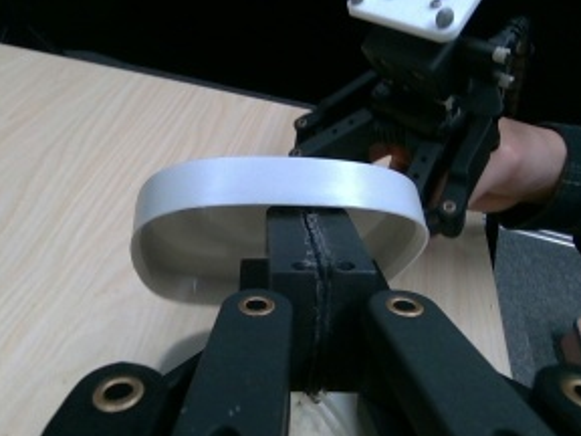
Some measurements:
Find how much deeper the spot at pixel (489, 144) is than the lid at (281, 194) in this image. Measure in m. ~0.102 metres.
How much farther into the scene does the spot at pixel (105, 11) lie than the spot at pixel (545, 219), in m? ~0.973 metres.
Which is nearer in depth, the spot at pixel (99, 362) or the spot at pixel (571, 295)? The spot at pixel (99, 362).
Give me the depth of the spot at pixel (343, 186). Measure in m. ~0.101 metres.
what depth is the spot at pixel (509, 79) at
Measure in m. ~0.189 metres.
